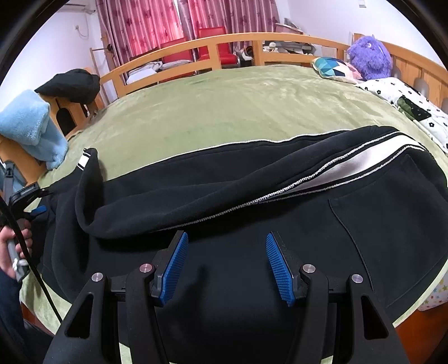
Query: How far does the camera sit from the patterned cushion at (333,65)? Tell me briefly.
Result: It's roughly 66.9 centimetres from the lens.
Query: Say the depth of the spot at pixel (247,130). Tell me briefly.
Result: Estimated at 35.0 centimetres.
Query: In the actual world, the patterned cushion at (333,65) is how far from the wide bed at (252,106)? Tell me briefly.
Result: approx 78.1 centimetres
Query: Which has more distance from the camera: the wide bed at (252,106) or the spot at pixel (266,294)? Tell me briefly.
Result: My answer is the wide bed at (252,106).
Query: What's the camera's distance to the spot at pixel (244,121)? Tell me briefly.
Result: The camera is 38.0 centimetres from the spot at pixel (244,121).
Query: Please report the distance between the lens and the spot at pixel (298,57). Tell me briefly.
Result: About 85.1 centimetres.
